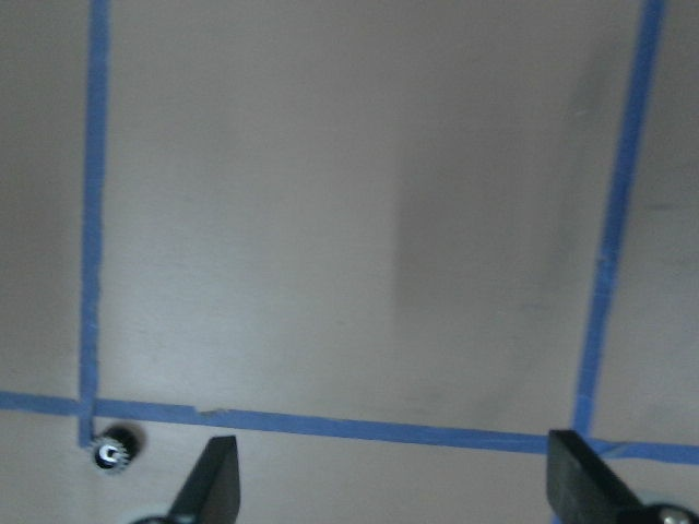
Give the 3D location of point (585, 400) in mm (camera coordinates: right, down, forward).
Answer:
(114, 68, 248)

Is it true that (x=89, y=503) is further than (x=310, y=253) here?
Yes

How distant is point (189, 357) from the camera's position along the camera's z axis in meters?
0.251

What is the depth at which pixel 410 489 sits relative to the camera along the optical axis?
0.257 m

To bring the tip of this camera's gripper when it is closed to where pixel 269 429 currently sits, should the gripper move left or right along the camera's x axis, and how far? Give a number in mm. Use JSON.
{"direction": "left", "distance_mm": 53}

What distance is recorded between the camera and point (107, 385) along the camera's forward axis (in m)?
0.254

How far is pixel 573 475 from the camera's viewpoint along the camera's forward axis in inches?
5.01

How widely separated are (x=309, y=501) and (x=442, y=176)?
176 mm

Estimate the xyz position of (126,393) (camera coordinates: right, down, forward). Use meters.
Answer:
(-0.113, 0.066, 0.254)

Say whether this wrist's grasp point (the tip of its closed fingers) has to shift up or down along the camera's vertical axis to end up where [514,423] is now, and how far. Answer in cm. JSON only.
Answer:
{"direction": "down", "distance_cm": 2.2}

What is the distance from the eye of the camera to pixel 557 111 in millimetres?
229

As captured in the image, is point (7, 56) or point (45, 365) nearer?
point (7, 56)

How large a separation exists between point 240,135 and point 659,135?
19.0 centimetres

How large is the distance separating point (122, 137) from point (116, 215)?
0.121ft

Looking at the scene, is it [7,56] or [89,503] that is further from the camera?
[89,503]

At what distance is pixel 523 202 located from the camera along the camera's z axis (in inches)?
9.26

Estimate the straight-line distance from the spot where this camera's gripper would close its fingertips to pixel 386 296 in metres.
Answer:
0.093

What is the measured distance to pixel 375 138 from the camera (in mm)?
233

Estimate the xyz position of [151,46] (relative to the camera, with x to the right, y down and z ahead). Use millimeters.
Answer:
(-91, -98, 230)

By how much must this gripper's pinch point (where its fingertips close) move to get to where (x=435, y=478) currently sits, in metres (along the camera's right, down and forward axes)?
(0.030, 0.052, 0.096)

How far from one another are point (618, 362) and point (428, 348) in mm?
92

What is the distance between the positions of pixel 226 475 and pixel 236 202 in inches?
5.39

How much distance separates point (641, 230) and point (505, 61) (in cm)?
10.1

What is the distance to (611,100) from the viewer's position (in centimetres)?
22.8

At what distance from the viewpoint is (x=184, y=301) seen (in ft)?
0.809
